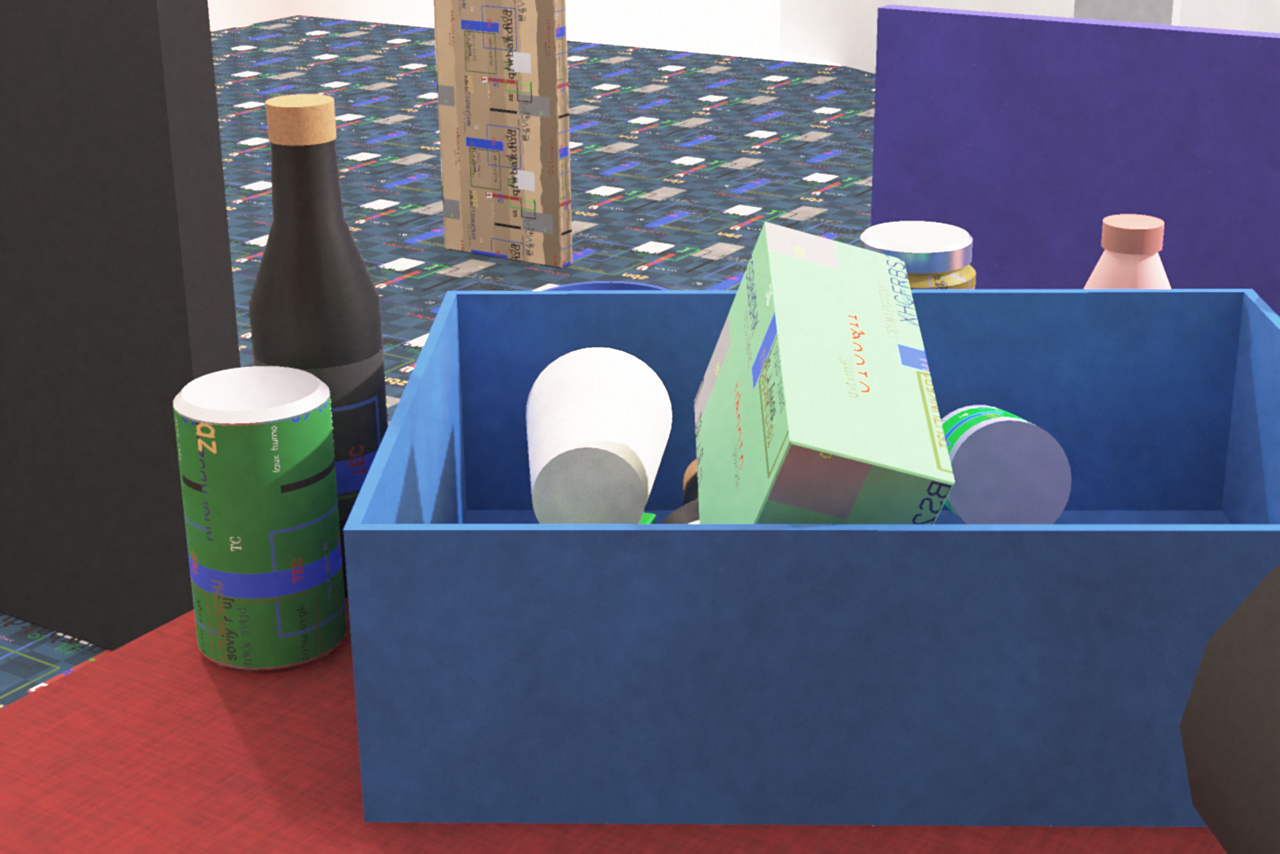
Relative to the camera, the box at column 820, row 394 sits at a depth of 70cm.
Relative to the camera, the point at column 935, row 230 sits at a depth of 100cm.
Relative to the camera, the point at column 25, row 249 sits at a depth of 209cm.
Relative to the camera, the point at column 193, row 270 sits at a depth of 198cm.
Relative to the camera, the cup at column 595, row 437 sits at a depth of 85cm.
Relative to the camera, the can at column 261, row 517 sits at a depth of 80cm.
